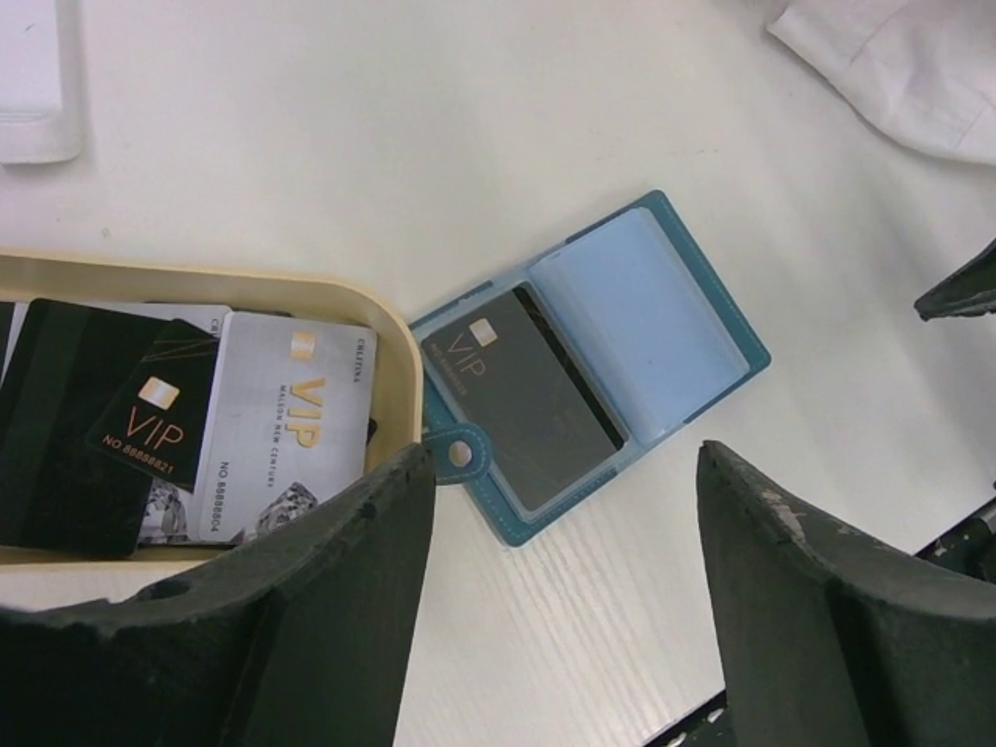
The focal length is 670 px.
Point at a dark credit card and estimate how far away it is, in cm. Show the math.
Location: (64, 494)
Endpoints: (53, 548), (87, 306)
Apparent size = sqrt((87 - 53)^2 + (548 - 306)^2) = 244 px
True size: about 8.5 cm
Depth = focal length * true size / apparent size = 670 * 8.5 / 244 = 23.3 cm
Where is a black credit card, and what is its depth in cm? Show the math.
Location: (500, 357)
Endpoints: (473, 311), (577, 478)
Apparent size = sqrt((577 - 473)^2 + (478 - 311)^2) = 197 px
True size: about 8.4 cm
Depth = focal length * true size / apparent size = 670 * 8.4 / 197 = 28.6 cm
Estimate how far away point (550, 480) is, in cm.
28.4
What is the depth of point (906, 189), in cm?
39.8
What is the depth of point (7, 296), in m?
0.237
